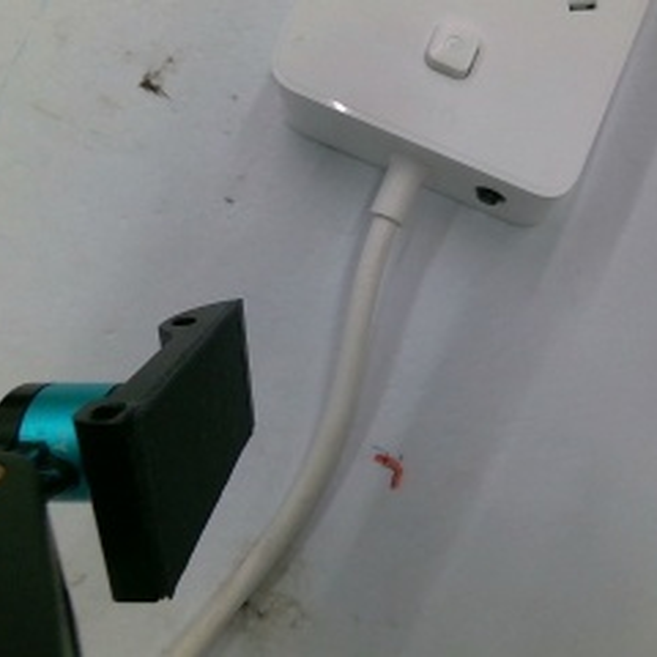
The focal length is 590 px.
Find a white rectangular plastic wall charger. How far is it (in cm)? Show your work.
Position in the image: (455, 83)
Edge pixels: (288, 112), (606, 112)
Size in the image = 606 - 288 = 318 px
True size ≈ 8.6 cm
Depth = focal length · true size / size in the image = 590 · 8.6 / 318 = 16.0 cm
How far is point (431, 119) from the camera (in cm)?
15.4
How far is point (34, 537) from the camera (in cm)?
5.7
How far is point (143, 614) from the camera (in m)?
0.168
